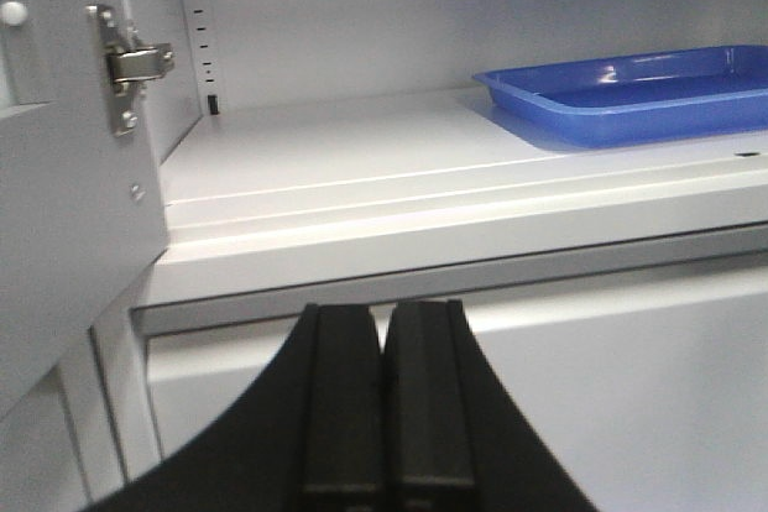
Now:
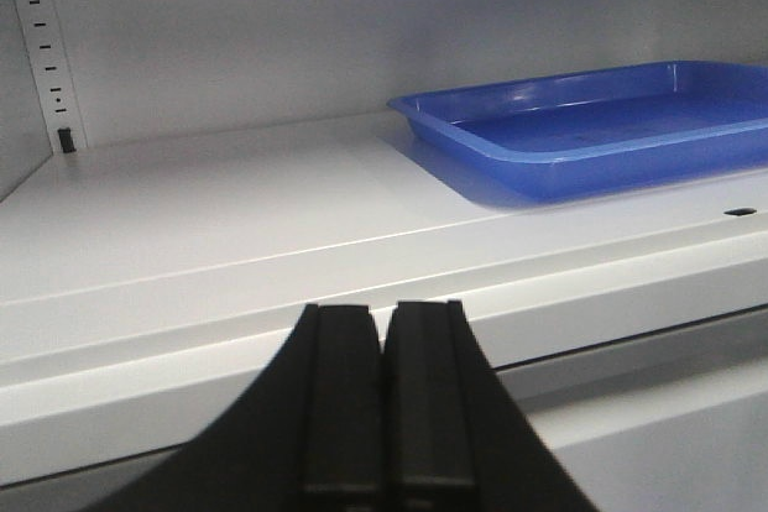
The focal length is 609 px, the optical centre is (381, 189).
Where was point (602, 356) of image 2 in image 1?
[622, 250]
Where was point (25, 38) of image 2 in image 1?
[187, 23]
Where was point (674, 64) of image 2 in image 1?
[732, 48]
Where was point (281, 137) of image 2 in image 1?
[383, 105]
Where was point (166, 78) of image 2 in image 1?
[291, 56]
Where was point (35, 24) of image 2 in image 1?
[194, 10]
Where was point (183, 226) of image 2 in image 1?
[316, 160]
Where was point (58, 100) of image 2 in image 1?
[208, 72]
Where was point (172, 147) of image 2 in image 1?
[296, 111]
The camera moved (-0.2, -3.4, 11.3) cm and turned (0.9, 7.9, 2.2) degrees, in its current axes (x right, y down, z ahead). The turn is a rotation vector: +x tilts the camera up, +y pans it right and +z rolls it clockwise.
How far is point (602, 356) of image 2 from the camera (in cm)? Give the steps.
In image 1: (622, 250)
Lens distortion: small
Corrected for the turn = (622, 250) rotated by (-0.9, -7.9, -2.2) degrees = (532, 249)
Disparity in y = 249 − 356 = -107 px
Pixels from centre = 249 − 189 = 60 px
Depth = (focal length × move down − pixels from centre × move ahead) ÷ disparity = (609 × (-3.4) − 60 × 11.3) ÷ (-107) = (-2070.6 − 678) ÷ (-107) = -2748.6 ÷ (-107) = 25.7 cm
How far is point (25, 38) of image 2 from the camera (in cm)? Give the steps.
In image 1: (187, 23)
Lens distortion: small
Corrected for the turn = (187, 23) rotated by (-0.9, -7.9, -2.2) degrees = (84, 34)
Disparity in x = 84 − 25 = 59 px
Pixels from centre = 84 − 381 = -297 px
Depth = (focal length × move right − pixels from centre × move ahead) ÷ disparity = (609 × (-0.2) − (-297) × 11.3) ÷ 59 = (-121.8 − (-3356.1)) ÷ 59 = 3234.3 ÷ 59 = 54.8 cm
